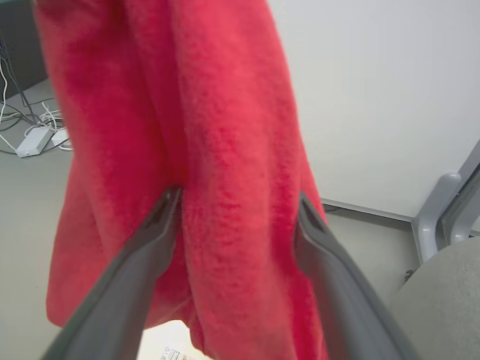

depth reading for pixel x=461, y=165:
56.5 cm
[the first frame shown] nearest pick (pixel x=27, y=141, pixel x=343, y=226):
pixel x=343, y=226
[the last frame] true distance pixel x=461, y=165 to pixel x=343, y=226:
33.1 cm
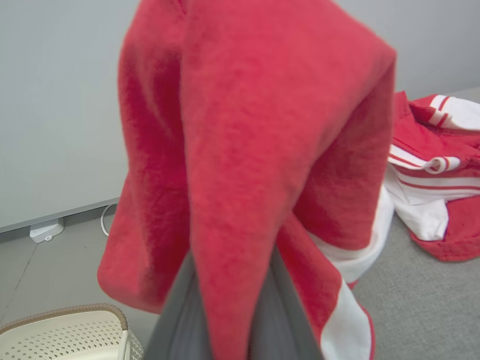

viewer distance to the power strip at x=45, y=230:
81.1 cm
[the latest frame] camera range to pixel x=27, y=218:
77.3 cm
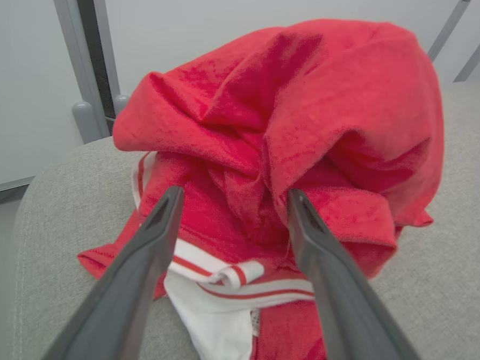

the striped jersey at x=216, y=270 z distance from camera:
13.1 cm
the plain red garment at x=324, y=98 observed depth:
10.2 cm
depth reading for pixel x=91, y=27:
44.4 cm
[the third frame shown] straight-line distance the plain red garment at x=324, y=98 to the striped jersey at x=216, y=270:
9.3 cm
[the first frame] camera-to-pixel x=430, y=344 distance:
33.2 cm
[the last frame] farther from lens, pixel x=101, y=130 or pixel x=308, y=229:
pixel x=101, y=130
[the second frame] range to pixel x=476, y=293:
19.7 cm
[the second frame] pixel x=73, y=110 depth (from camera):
60.9 cm
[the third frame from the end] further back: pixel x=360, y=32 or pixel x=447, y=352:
pixel x=360, y=32
